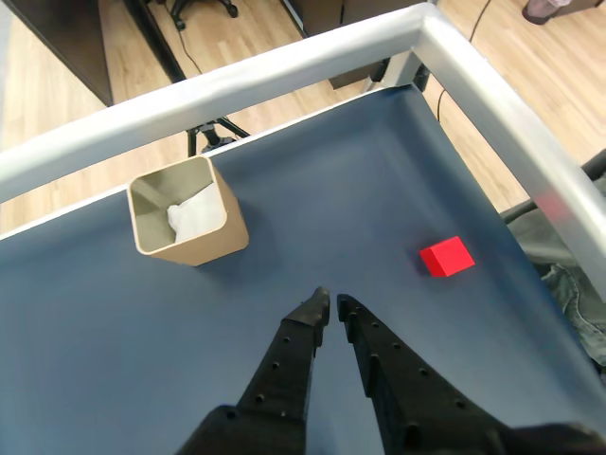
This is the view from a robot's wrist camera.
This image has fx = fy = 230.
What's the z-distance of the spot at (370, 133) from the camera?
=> About 247 millimeters
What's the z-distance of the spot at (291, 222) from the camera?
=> About 232 millimeters
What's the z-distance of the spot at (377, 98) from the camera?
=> About 255 millimeters
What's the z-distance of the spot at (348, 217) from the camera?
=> About 230 millimeters
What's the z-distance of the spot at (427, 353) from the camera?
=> About 199 millimeters
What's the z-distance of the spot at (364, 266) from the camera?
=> About 219 millimeters
